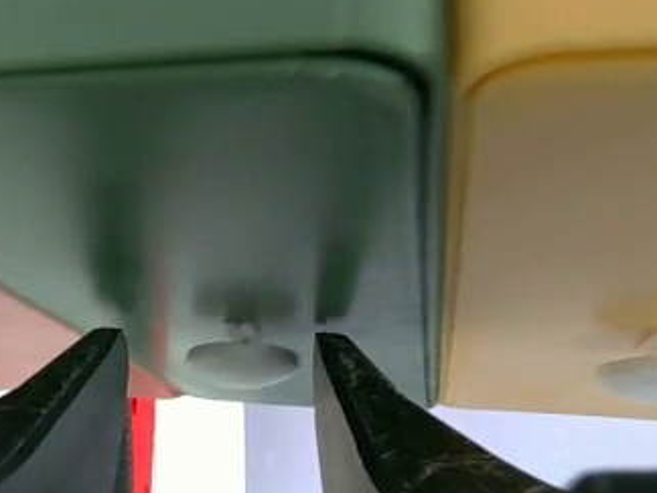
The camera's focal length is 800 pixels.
Q: Compute the depth of the surface at column 86, row 360 in camera coordinates. Tell me briefly.
A: About 12.1 centimeters from the camera.
Q: Which is at less depth: the surface at column 177, row 157 or the surface at column 457, row 396? Tell me briefly.
A: The closer one is the surface at column 177, row 157.
Q: The surface at column 177, row 157 and the surface at column 507, row 222: distance? Tell me briefly.
A: Around 3.6 centimeters.
Q: How much distance separates the camera from the surface at column 100, row 354? Tell me briefly.
A: It's roughly 12.6 centimeters from the lens.
Q: Is the surface at column 507, row 222 more distant from the camera than 6 centimeters?
A: yes
